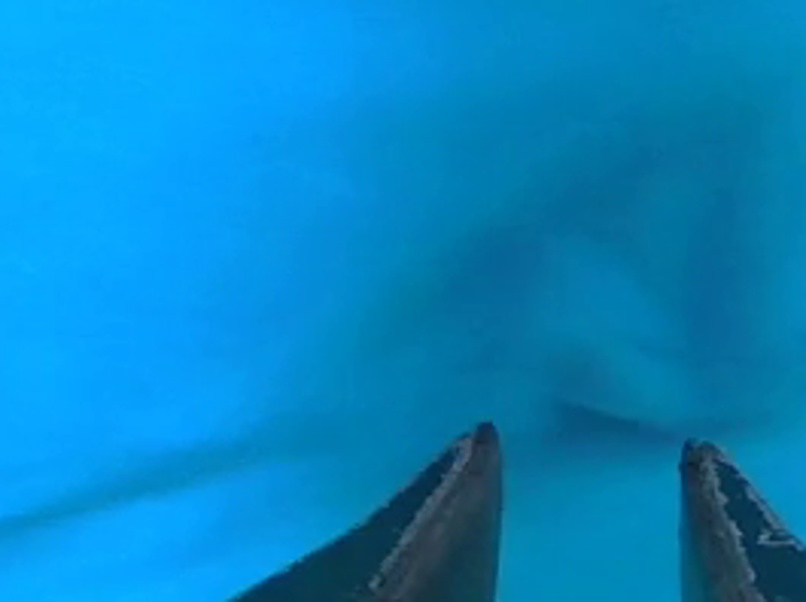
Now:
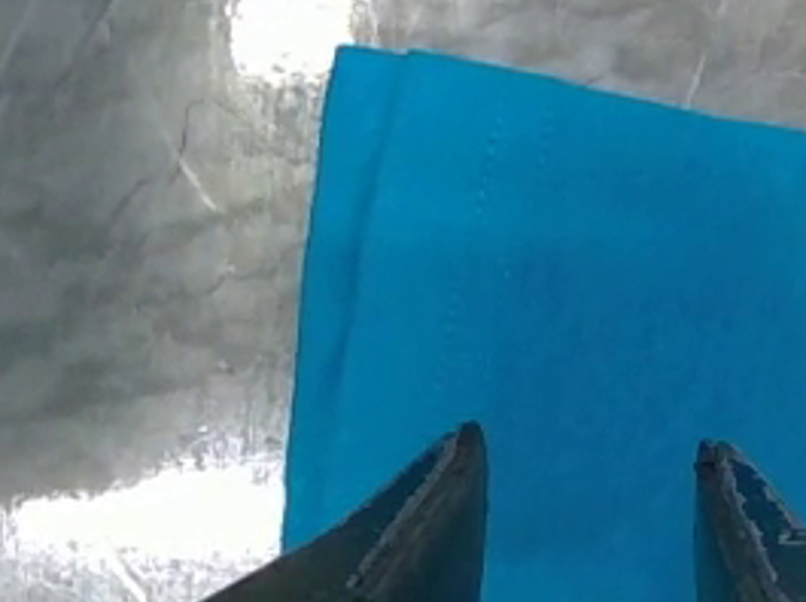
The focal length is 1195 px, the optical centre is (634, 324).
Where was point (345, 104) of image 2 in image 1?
out of view
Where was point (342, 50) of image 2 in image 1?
out of view
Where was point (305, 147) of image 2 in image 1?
out of view
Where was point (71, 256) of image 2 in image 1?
out of view
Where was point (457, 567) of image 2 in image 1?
on the gripper
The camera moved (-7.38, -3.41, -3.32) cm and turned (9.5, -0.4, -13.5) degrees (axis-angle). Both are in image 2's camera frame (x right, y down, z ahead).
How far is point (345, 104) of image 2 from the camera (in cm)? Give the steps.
In image 1: out of view, so can't triangulate
Estimated depth ≈ 16.9 cm
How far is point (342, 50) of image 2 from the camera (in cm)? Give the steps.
In image 1: out of view, so can't triangulate
Estimated depth ≈ 16.8 cm
